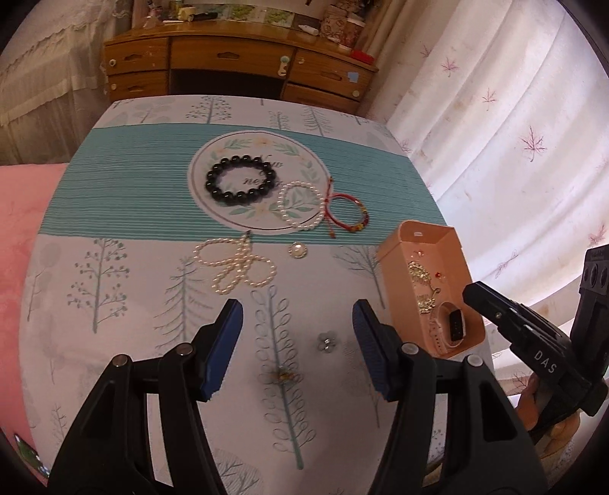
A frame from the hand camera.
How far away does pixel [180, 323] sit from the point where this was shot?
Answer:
Roughly 18.6 cm
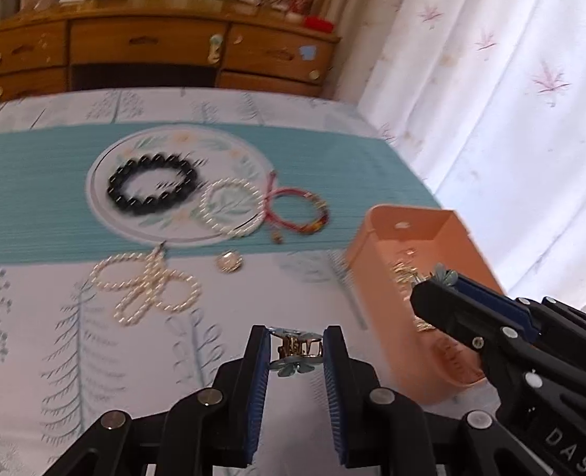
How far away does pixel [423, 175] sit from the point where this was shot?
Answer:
Roughly 64.2 cm
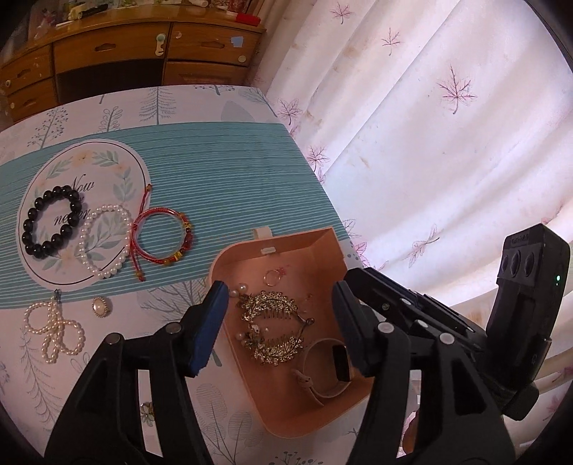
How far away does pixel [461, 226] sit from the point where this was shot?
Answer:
Roughly 22.8 cm
